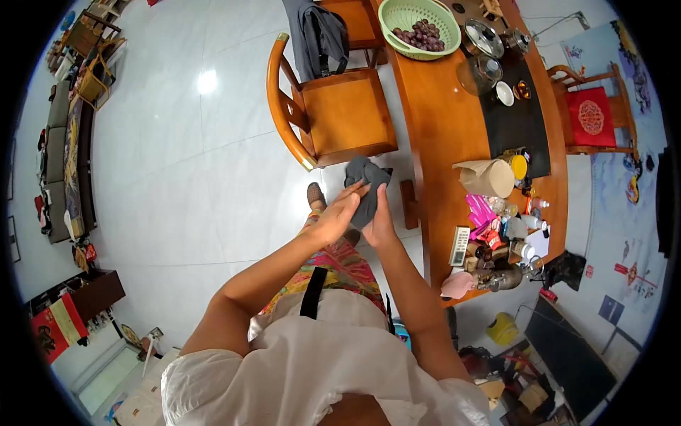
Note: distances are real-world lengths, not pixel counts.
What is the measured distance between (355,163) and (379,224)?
0.528 feet

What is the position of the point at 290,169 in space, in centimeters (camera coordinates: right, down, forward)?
(-29.8, -18.8, 125.6)

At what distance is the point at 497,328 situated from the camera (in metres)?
1.31

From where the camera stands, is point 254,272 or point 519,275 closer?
point 254,272

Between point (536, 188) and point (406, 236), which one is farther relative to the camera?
point (406, 236)

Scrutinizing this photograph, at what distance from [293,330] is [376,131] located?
2.517ft

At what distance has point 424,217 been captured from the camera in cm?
60.6

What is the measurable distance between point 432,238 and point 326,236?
0.36 meters

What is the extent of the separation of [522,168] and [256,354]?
0.73 meters

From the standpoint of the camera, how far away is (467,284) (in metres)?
0.56

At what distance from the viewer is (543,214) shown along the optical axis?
0.56 metres

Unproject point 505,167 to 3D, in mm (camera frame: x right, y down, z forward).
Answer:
(403, -83, 421)

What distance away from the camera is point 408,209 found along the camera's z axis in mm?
1273

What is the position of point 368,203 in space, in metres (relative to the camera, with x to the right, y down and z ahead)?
(0.054, 0.005, 0.436)

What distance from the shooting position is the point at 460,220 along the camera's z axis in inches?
23.02

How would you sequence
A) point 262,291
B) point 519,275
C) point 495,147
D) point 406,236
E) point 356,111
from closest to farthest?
point 262,291 → point 519,275 → point 495,147 → point 356,111 → point 406,236

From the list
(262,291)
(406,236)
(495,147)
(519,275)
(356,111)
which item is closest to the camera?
(262,291)

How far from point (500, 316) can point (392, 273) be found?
1.96m

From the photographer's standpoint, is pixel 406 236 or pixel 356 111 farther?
pixel 406 236

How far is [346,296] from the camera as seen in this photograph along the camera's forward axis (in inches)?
16.55

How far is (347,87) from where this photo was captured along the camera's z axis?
32.89 inches

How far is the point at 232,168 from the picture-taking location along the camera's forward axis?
49.33 inches

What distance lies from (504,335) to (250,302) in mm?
2218
